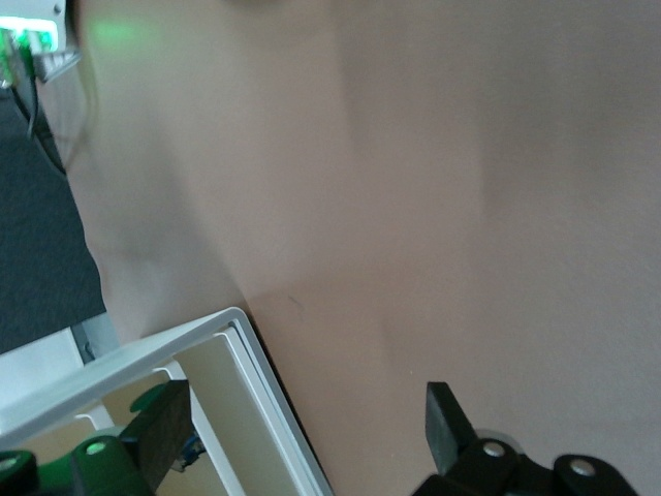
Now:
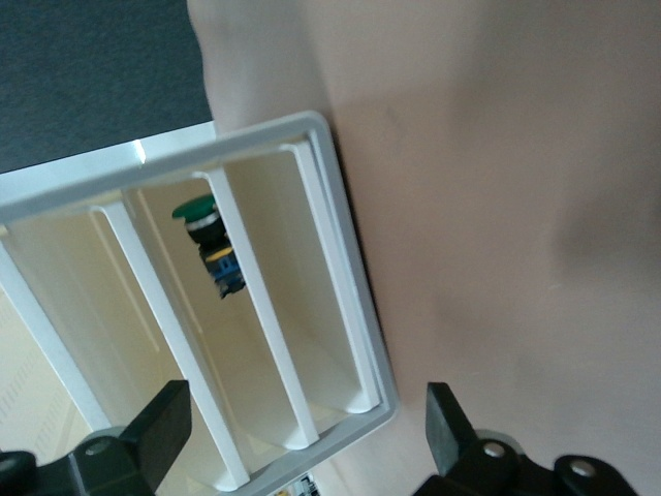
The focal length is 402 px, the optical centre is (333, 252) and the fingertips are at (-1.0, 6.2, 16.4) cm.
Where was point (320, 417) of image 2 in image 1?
out of view
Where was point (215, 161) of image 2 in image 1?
[170, 356]
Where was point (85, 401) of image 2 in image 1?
out of view
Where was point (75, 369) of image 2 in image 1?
out of view
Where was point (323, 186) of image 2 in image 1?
[250, 355]
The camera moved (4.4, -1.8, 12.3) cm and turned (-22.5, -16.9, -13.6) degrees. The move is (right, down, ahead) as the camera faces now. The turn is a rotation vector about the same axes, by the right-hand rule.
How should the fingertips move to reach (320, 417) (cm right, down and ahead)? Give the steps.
Match in image 1: out of view, so can't triangulate
Depth ≈ 36.9 cm
Right of the camera ≈ -1.2 cm
Down from the camera ≈ 15.3 cm
From the fingertips = (right, down, depth) − fingertips = (-1.2, 15.3, 36.9) − (-1.0, 6.2, 16.4) = (-0.2, 9.1, 20.5) cm
Would the fingertips close on that exact spot? no
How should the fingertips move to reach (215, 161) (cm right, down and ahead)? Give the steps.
Match in image 1: (170, 356)
Lens distortion: small
Corrected for the turn = (170, 356) rotated by (22.5, 16.9, 13.6) degrees = (298, 170)
Disparity in x = 298 − 215 = 83 px
Pixels from centre = 298 − 333 = -35 px
Depth = (focal length × move right − pixels from centre × move ahead) ÷ disparity = (402 × 4.4 − (-35) × 12.3) ÷ 83 = (1768.8 − (-430.5)) ÷ 83 = 2199.3 ÷ 83 = 26.5 cm
Right of the camera = (x − centre x) × depth ÷ focal length = (215 − 333) × 26.5 ÷ 402 = -7.8 cm
Down from the camera = (y − centre y) × depth ÷ focal length = (161 − 252) × 26.5 ÷ 402 = -6.0 cm
From the fingertips = (right, down, depth) − fingertips = (-7.8, -6.0, 26.5) − (-1.0, 6.2, 16.4) = (-6.8, -12.2, 10.1) cm
Would the fingertips close on that exact spot? no
